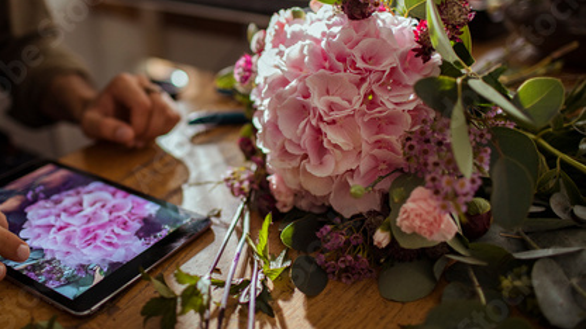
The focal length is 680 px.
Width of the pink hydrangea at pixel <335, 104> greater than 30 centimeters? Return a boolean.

false

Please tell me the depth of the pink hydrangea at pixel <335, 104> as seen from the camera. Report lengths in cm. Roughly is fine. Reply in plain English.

The pink hydrangea at pixel <335, 104> appears at a camera distance of 53 centimeters.

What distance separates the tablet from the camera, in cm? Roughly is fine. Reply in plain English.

The scene depth at the tablet is 60 centimeters.

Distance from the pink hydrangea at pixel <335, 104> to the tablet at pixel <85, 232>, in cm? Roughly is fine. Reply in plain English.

The Euclidean distance from the tablet at pixel <85, 232> to the pink hydrangea at pixel <335, 104> measures 25 centimeters.

